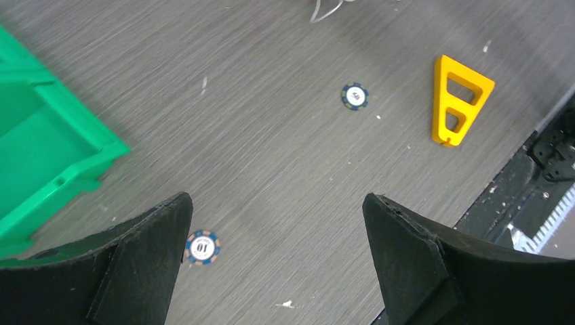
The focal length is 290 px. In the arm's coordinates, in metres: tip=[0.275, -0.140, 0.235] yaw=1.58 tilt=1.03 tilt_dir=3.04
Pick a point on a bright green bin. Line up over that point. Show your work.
Bright green bin: pixel (60, 148)
Spot straight below the gripper: (251, 204)
Error right in the image ≈ -0.216 m
Error up in the image ≈ 0.062 m
Image right, in the arm's axes = (cos(yaw), sin(yaw)) = (cos(1.58), sin(1.58)) = (-0.009, 1.000)
Image up, in the arm's axes = (-sin(yaw), cos(yaw)) = (-1.000, -0.009)
Move = error right × image right + error up × image up = -0.216 × (-0.009, 1.000) + 0.062 × (-1.000, -0.009) = (-0.060, -0.217) m
Target = tip + move = (0.275, -0.140) + (-0.060, -0.217) = (0.215, -0.357) m
Distance to move = √((-0.060)² + (-0.217)²) = 0.225 m
Lined up before moving (within 0.02 m)? 0.225 ≥ 0.02, so no
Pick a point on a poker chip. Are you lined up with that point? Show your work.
Poker chip: pixel (202, 244)
Spot straight below the gripper: (251, 204)
Error right in the image ≈ -0.057 m
Error up in the image ≈ -0.047 m
Image right, in the arm's axes = (cos(yaw), sin(yaw)) = (cos(1.58), sin(1.58)) = (-0.009, 1.000)
Image up, in the arm's axes = (-sin(yaw), cos(yaw)) = (-1.000, -0.009)
Move = error right × image right + error up × image up = -0.057 × (-0.009, 1.000) + (-0.047) × (-1.000, -0.009) = (0.048, -0.057) m
Target = tip + move = (0.275, -0.140) + (0.048, -0.057) = (0.323, -0.197) m
Distance to move = √(0.048² + (-0.057)²) = 0.075 m
Lined up (within 0.02 m)? 0.075 ≥ 0.02, so no
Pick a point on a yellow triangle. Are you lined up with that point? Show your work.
Yellow triangle: pixel (451, 70)
Spot straight below the gripper: (251, 204)
Error right in the image ≈ 0.292 m
Error up in the image ≈ 0.195 m
Image right, in the arm's axes = (cos(yaw), sin(yaw)) = (cos(1.58), sin(1.58)) = (-0.009, 1.000)
Image up, in the arm's axes = (-sin(yaw), cos(yaw)) = (-1.000, -0.009)
Move = error right × image right + error up × image up = 0.292 × (-0.009, 1.000) + 0.195 × (-1.000, -0.009) = (-0.198, 0.290) m
Target = tip + move = (0.275, -0.140) + (-0.198, 0.290) = (0.077, 0.150) m
Distance to move = √((-0.198)² + 0.290²) = 0.351 m
Lined up (within 0.02 m)? 0.351 ≥ 0.02, so no
